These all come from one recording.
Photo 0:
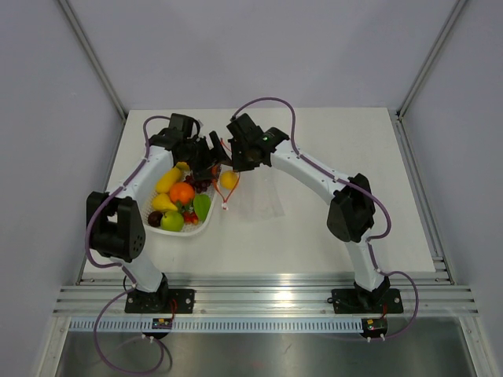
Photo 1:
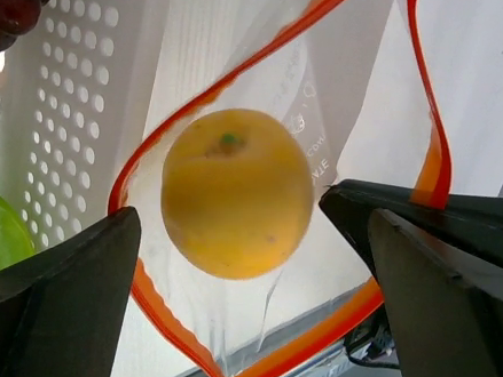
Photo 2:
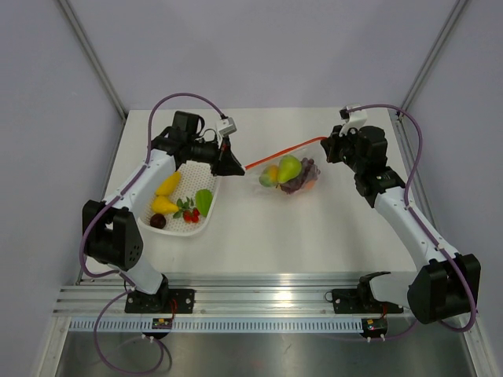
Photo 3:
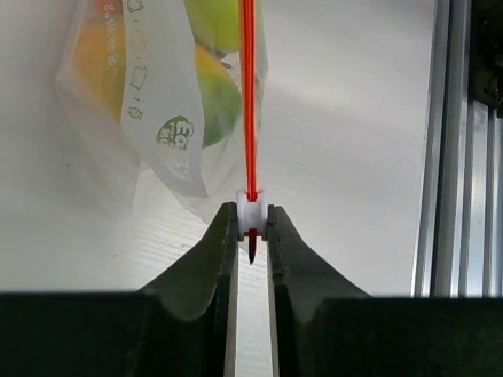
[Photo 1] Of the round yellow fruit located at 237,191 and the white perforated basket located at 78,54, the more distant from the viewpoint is the white perforated basket.
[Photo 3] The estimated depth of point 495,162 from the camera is 0.484 m.
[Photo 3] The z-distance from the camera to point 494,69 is 0.505 m.
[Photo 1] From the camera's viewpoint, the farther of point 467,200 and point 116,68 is point 116,68.
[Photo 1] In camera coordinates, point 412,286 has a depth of 0.110 m.
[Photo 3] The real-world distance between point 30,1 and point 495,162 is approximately 0.483 m.
